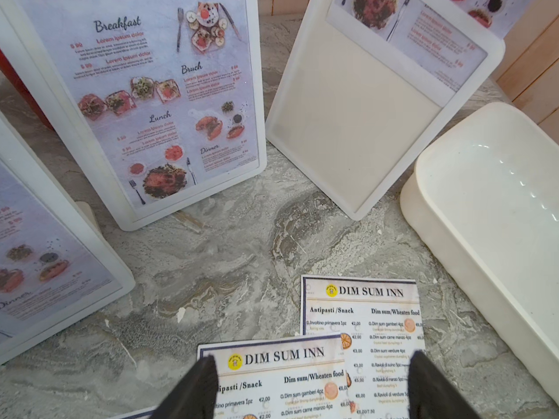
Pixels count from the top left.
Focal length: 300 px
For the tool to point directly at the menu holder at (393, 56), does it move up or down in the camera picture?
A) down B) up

B

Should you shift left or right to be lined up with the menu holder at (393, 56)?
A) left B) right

B

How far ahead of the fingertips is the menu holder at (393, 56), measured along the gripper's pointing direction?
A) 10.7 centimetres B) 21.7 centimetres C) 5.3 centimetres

B

